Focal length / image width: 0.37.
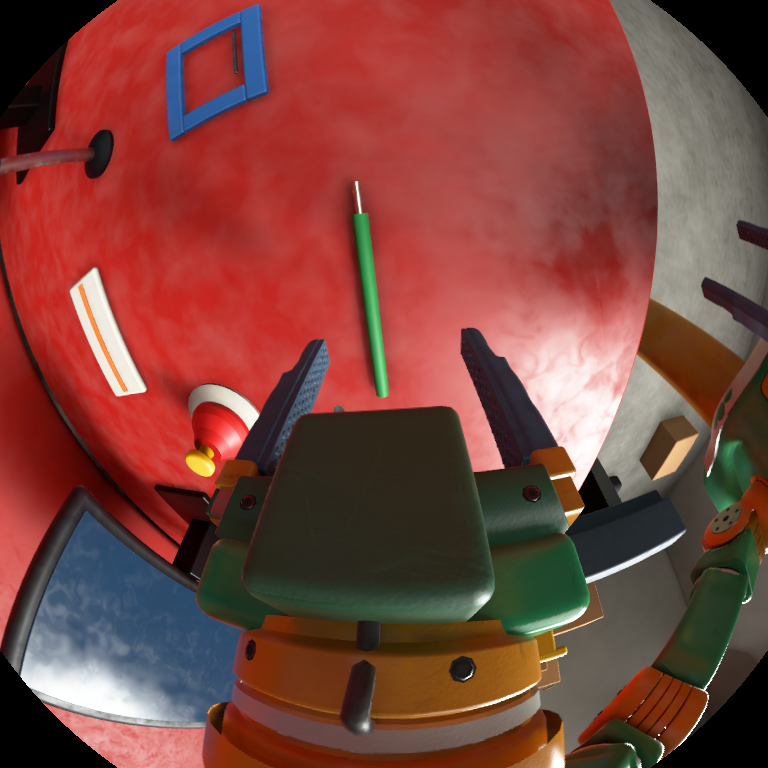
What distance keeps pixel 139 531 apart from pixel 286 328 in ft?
2.771

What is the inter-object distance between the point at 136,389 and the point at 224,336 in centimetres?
18.7

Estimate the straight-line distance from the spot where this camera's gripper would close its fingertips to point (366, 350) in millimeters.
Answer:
84

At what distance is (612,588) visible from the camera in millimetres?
1674

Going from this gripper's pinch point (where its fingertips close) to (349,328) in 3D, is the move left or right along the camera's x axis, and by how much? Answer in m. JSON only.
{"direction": "left", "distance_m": 0.035}

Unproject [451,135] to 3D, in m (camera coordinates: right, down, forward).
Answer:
(0.049, -0.181, 0.144)

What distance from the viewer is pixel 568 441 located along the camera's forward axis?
0.305 m

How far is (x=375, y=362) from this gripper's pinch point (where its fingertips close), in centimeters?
7.6

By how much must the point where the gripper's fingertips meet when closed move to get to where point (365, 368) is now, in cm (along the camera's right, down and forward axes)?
(-2.3, 0.9, 9.1)

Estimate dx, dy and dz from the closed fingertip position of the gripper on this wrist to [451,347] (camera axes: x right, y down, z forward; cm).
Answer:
(5.4, -0.9, 7.6)

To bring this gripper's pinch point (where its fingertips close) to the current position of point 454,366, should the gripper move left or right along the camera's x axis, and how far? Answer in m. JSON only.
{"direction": "right", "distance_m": 0.059}

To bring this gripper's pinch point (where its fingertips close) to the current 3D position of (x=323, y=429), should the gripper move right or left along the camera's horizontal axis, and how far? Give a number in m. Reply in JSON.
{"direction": "left", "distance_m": 0.016}

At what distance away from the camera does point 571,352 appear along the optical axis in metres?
0.237

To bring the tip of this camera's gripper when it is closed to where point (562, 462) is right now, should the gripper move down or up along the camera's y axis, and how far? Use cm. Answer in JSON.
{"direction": "down", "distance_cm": 4.6}

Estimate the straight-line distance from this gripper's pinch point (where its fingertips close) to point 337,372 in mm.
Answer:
108

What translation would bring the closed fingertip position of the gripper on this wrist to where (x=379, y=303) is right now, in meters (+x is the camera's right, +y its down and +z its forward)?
(-0.009, -0.042, 0.057)

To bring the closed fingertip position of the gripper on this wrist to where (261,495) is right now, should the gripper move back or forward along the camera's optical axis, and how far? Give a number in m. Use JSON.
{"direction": "back", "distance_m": 0.105}

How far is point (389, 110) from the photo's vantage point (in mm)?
135

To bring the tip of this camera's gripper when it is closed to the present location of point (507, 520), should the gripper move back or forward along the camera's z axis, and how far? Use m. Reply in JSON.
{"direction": "back", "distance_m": 0.117}

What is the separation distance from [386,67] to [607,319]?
0.296m
